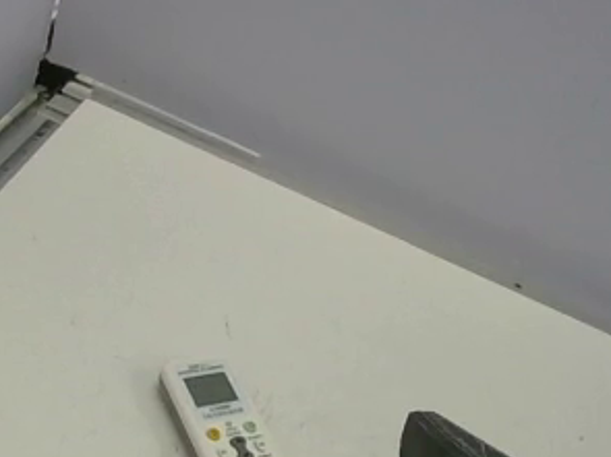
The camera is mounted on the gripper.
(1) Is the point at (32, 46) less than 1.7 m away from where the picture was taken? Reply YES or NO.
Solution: YES
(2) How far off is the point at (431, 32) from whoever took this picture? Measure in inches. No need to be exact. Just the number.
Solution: 26
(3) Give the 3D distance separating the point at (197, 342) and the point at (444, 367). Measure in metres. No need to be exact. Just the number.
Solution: 0.19
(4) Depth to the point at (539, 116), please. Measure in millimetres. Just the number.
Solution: 679
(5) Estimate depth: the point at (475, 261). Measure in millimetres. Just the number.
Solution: 761
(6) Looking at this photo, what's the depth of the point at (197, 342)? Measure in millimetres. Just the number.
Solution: 540
